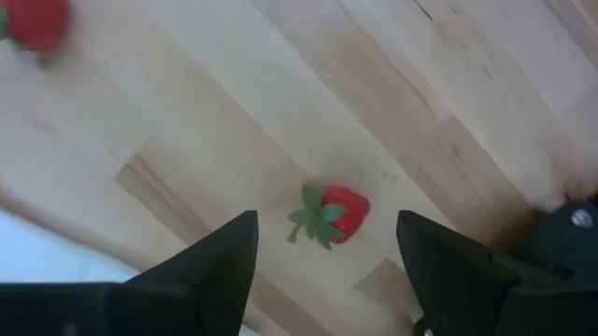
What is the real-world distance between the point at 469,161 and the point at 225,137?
149 millimetres

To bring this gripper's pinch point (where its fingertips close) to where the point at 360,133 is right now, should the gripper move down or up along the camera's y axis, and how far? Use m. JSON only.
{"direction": "up", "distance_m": 0.041}

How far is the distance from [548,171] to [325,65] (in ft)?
0.502

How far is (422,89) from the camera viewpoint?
176mm

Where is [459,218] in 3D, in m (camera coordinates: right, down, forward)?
(0.101, 0.031, 0.192)

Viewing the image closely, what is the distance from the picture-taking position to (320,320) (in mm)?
206

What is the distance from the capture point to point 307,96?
0.579 ft

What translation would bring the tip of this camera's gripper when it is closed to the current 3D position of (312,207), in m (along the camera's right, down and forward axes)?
(-0.003, 0.005, 0.081)

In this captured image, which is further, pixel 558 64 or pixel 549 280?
pixel 558 64

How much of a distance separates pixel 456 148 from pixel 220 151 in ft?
0.469

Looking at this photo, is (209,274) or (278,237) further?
(278,237)

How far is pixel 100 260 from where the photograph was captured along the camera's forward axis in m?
0.191

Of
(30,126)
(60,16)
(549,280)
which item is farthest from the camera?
(30,126)

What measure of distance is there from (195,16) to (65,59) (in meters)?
0.079

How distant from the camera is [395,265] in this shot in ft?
0.652

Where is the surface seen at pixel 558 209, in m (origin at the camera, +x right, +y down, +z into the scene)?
(0.148, 0.022, 0.173)

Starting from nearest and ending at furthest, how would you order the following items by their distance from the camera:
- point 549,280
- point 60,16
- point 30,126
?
1. point 549,280
2. point 60,16
3. point 30,126

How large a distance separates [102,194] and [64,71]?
0.074m

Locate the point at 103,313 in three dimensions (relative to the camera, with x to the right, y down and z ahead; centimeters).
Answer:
(-2.3, 1.7, 3.6)

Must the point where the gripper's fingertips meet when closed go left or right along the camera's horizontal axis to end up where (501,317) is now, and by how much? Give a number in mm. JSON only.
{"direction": "right", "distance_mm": 29}

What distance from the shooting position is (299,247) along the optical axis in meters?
0.196

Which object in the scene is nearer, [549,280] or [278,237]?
[549,280]

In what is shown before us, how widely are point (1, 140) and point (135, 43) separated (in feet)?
0.332

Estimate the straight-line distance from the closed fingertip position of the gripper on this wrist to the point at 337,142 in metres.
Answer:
0.082

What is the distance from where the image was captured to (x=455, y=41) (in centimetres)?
17.1

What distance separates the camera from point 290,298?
0.666 ft

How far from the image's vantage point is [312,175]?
18.6cm
